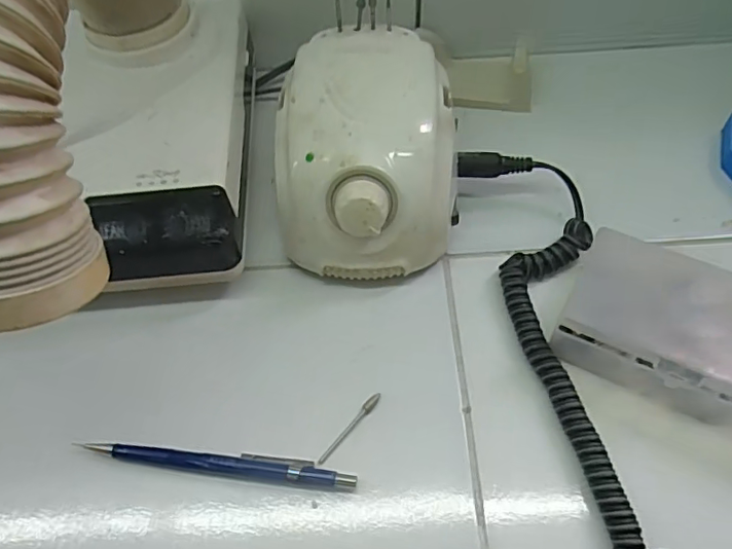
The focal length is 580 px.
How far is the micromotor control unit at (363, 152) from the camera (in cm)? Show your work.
Edges: (363, 25), (363, 280)
Real size across the view ≈ 15.1 cm
Size in pixels = 280 − 25 = 255 px
Distance = focal length × real size / size in pixels = 580 × 15.1 / 255 = 34.3 cm
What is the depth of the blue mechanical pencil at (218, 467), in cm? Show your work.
Edges: (80, 445), (358, 480)
Real size across the view ≈ 13.5 cm
Size in pixels = √((358 − 80)² + (480 − 445)²) = 280 px
Distance = focal length × real size / size in pixels = 580 × 13.5 / 280 = 28.0 cm
